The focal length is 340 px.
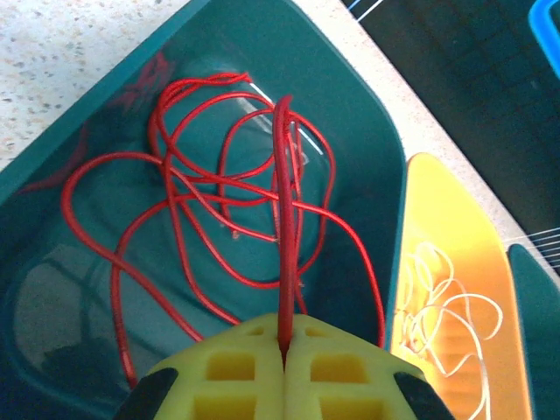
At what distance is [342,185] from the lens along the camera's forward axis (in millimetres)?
264

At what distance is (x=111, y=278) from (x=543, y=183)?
629 mm

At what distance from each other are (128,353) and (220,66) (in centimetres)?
18.4

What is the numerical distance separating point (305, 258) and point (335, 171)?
3.10 inches

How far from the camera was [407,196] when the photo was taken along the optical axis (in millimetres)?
224

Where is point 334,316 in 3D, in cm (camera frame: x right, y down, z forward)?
(3.1, 6.1, 19.4)

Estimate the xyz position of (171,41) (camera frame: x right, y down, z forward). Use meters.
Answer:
(-0.046, -0.072, 0.145)

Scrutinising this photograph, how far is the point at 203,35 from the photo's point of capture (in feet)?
0.641

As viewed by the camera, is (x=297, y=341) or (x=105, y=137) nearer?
(x=297, y=341)

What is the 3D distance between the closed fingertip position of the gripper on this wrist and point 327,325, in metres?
0.016

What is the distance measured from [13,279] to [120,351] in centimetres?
4.7

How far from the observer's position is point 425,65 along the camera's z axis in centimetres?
44.9

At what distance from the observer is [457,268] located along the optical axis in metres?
0.331

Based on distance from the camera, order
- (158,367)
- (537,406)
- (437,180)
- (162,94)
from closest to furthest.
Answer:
(158,367), (162,94), (437,180), (537,406)

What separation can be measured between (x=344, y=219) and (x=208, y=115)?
0.116 m

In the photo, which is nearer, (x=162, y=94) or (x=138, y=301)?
(x=138, y=301)

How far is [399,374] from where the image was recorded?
0.205 feet

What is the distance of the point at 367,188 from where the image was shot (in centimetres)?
24.5

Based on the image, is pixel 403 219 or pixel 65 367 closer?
pixel 65 367

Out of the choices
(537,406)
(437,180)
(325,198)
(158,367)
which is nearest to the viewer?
(158,367)

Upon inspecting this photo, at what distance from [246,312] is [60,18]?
0.187m

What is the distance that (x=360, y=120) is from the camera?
24.9cm

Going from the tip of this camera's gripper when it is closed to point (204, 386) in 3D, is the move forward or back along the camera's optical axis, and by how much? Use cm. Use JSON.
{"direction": "back", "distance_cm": 3.4}

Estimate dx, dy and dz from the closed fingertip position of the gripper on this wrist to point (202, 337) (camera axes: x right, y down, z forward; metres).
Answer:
(-0.037, 0.025, 0.063)

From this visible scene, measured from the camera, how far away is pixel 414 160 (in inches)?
9.85

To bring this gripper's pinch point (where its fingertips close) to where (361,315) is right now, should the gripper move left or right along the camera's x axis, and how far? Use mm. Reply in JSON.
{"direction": "right", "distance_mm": 42}

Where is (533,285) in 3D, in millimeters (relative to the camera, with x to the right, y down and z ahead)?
(295, 89, 392)
